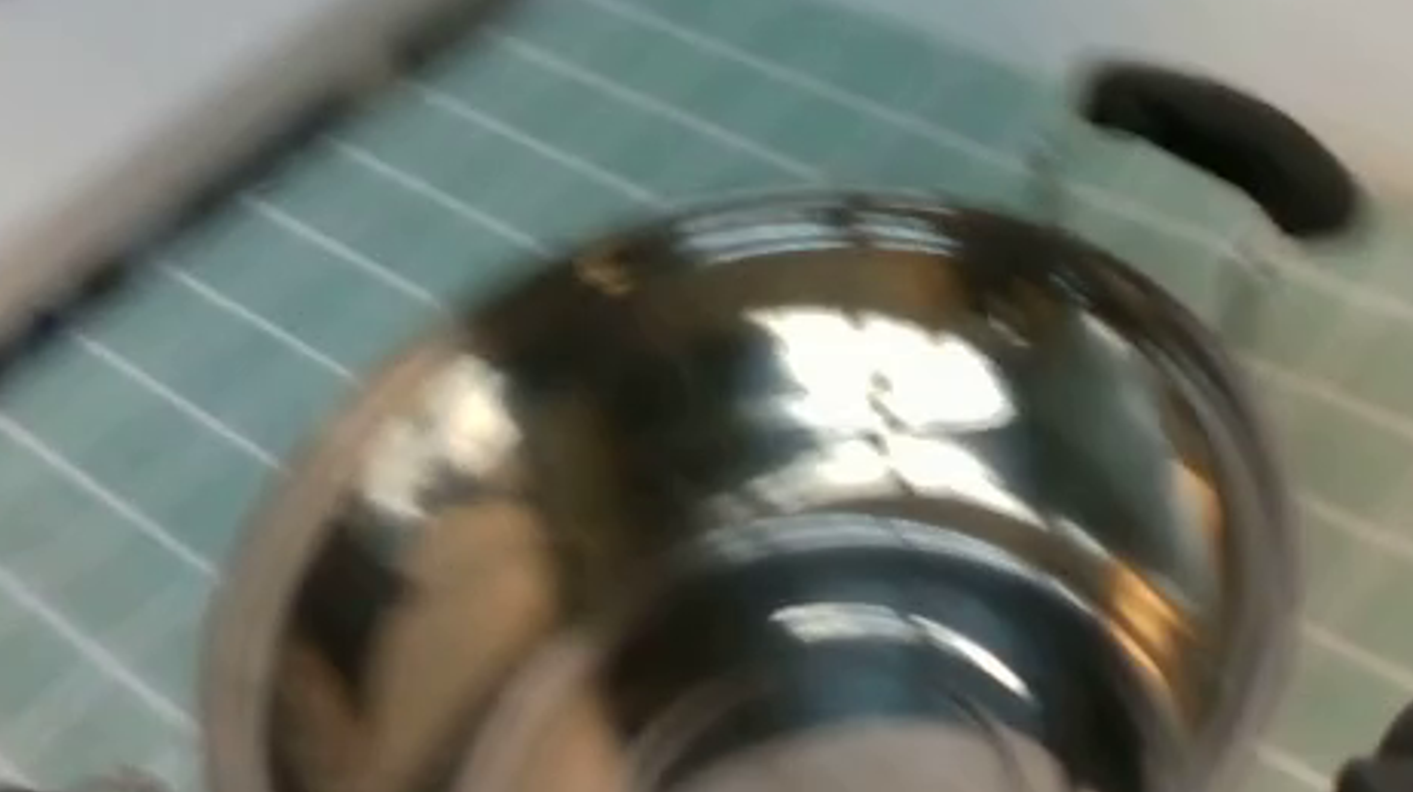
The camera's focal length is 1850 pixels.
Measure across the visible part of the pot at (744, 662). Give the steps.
Actual size ≈ 24.3 cm
Edges: (209, 639), (1289, 639)
Apparent size = 1289 − 209 = 1080 px
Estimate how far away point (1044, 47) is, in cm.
69.7
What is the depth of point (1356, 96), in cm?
62.7
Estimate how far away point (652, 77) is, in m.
0.71
